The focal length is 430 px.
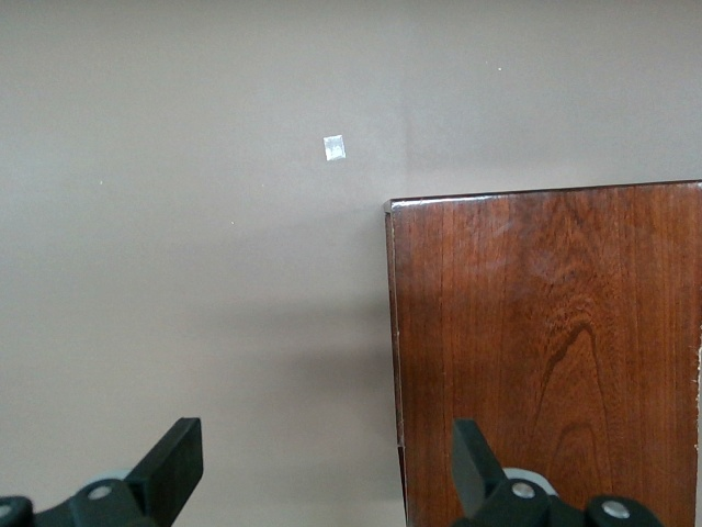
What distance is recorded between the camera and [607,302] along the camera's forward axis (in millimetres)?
353

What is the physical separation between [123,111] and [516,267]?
513mm

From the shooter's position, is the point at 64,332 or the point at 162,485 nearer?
the point at 162,485

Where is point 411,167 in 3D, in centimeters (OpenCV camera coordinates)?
(7.3, -12.9, 54.4)

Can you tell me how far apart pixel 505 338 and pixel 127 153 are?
509 millimetres

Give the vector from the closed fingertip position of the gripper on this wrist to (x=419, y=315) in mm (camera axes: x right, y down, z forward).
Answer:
(65, -22, 194)

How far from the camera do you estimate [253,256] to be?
0.563m

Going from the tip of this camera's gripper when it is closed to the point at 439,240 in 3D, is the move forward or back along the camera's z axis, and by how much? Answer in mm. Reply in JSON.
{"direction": "forward", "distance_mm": 186}

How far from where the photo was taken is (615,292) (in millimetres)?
352

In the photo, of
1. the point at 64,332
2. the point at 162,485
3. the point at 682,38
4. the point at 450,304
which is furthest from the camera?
the point at 64,332

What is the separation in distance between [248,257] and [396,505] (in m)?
0.406

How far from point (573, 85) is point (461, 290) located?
0.352 meters

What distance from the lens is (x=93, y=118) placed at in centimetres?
54.5

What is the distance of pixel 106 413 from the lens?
0.596 m

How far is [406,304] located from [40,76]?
0.556 metres

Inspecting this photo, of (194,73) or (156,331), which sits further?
(156,331)

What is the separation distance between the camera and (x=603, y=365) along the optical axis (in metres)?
0.361

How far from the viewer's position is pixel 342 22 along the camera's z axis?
52.3 centimetres

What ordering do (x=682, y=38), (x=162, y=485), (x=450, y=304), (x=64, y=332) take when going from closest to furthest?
1. (x=162, y=485)
2. (x=450, y=304)
3. (x=682, y=38)
4. (x=64, y=332)

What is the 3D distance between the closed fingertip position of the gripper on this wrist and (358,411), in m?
0.443

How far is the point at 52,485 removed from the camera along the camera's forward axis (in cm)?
61.2

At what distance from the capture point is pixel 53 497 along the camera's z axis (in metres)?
0.614

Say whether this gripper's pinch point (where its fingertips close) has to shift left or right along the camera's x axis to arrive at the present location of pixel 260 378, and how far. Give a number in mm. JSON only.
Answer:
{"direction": "left", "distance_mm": 118}

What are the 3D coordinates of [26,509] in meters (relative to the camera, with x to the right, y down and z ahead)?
(-0.079, 0.058, 0.102)

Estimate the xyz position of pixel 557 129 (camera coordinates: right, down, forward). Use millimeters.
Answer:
(257, -176, 533)

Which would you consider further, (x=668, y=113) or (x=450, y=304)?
(x=668, y=113)

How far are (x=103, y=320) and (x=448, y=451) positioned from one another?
18.99 inches
